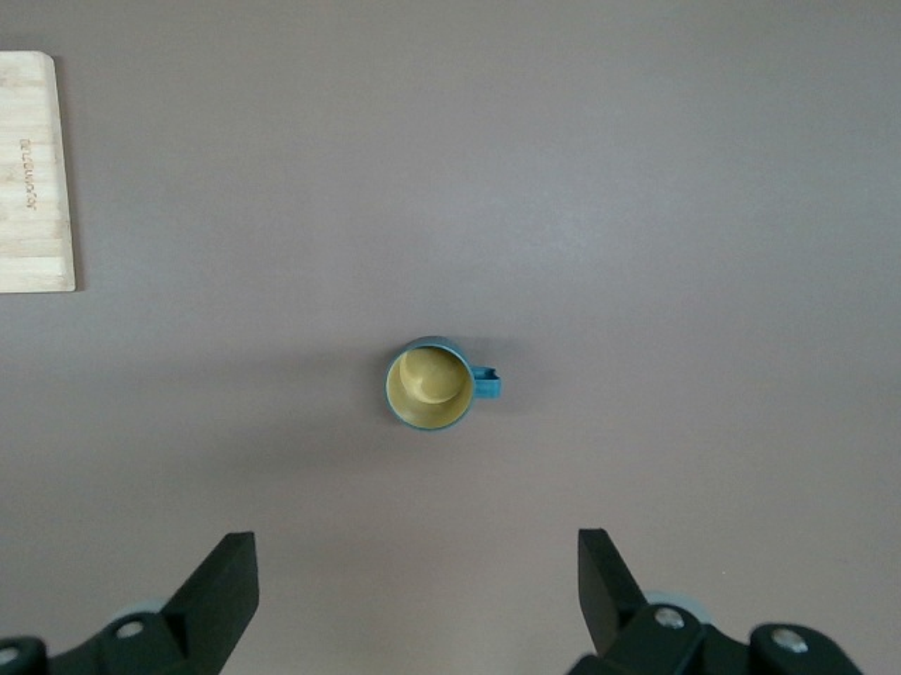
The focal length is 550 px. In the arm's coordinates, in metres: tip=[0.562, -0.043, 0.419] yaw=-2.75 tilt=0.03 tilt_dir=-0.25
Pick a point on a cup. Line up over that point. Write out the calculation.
Cup: at (432, 386)
Spot straight below the gripper: (450, 359)
Gap right in the picture ≈ -0.019 m
Gap up in the picture ≈ -0.029 m
Picture right, in the arm's axes = (cos(yaw), sin(yaw)) = (cos(-2.75), sin(-2.75)) = (-0.924, -0.382)
Picture up, in the arm's axes = (-sin(yaw), cos(yaw)) = (0.382, -0.924)
Move = gap right × picture right + gap up × picture up = -0.019 × (-0.924, -0.382) + (-0.029) × (0.382, -0.924) = (0.006, 0.034) m
New position = tip + move = (0.562, -0.043) + (0.006, 0.034) = (0.568, -0.009) m
Distance to move = √(0.006² + 0.034²) = 0.035 m
Lined up before moving (within 0.02 m)? 0.035 ≥ 0.02, so no
